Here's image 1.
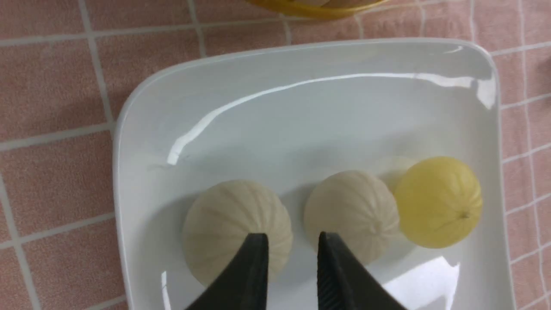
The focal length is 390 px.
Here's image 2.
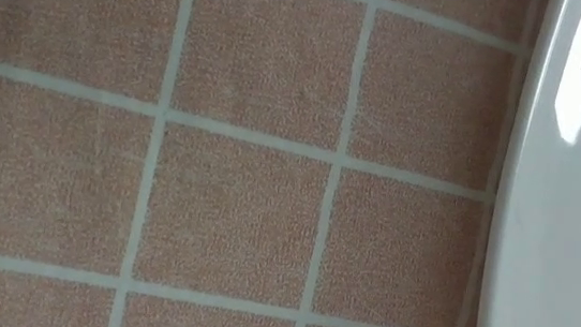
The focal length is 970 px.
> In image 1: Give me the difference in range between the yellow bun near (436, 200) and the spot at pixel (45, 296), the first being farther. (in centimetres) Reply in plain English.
The yellow bun near (436, 200) sits 4.3 centimeters further back.
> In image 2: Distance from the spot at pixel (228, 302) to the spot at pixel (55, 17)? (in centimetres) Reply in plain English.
I'd say 7.6 centimeters.
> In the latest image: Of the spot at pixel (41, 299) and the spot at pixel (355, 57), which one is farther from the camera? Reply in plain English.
That's the spot at pixel (355, 57).
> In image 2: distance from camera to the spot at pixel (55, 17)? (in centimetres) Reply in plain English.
It's 19.9 centimeters away.
